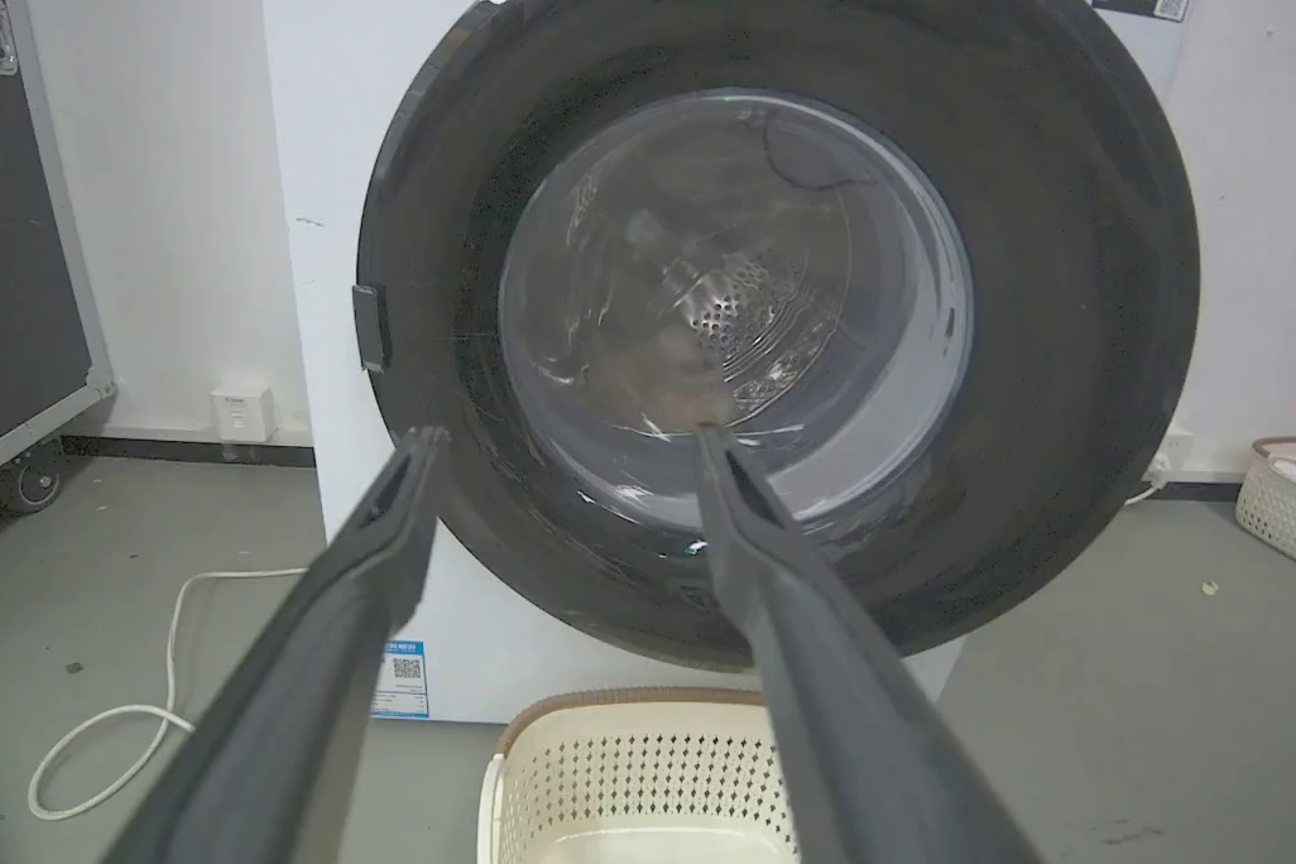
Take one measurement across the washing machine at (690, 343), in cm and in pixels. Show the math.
Physical size ≈ 56.5 cm
Endpoints: (303, 343), (1190, 343)
Size in pixels = 1190 - 303 = 887 px
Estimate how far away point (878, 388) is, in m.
0.492
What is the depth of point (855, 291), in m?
0.477
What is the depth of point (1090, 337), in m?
0.359
